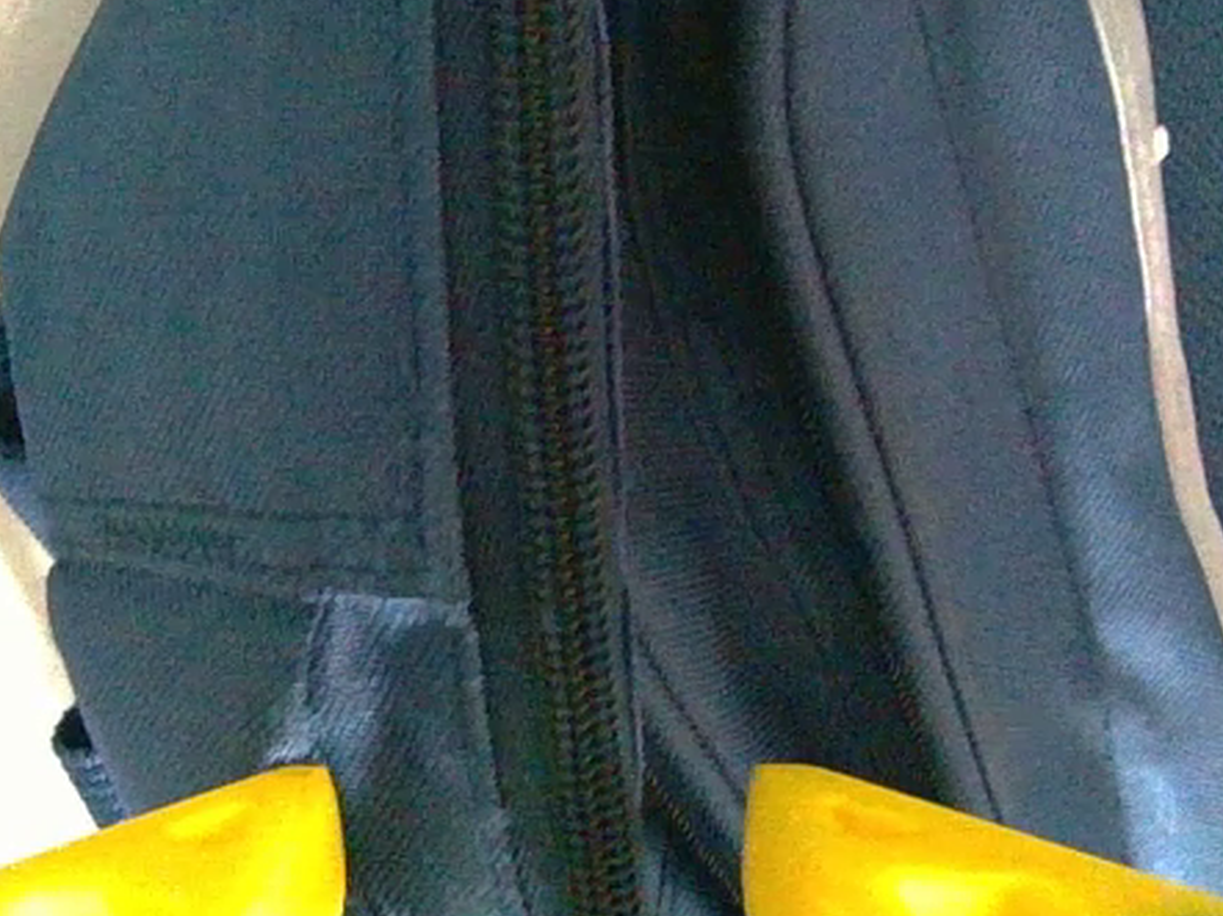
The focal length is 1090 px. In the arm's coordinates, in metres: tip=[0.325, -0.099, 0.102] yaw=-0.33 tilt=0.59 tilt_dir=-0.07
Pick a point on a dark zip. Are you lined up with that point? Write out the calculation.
Dark zip: pixel (538, 311)
Going straight down, the gripper lands at: (542, 824)
Gap right in the image ≈ -0.005 m
Gap up in the image ≈ 0.047 m
Image right, in the arm's axes = (cos(yaw), sin(yaw)) = (cos(-0.33), sin(-0.33)) = (0.946, -0.324)
Image up, in the arm's axes = (-sin(yaw), cos(yaw)) = (0.324, 0.946)
Move = gap right × image right + gap up × image up = -0.005 × (0.946, -0.324) + 0.047 × (0.324, 0.946) = (0.010, 0.046) m
New position = tip + move = (0.325, -0.099) + (0.010, 0.046) = (0.335, -0.053) m
Length of the move = √(0.010² + 0.046²) = 0.047 m
Lined up (within 0.02 m)? 0.047 ≥ 0.02, so no
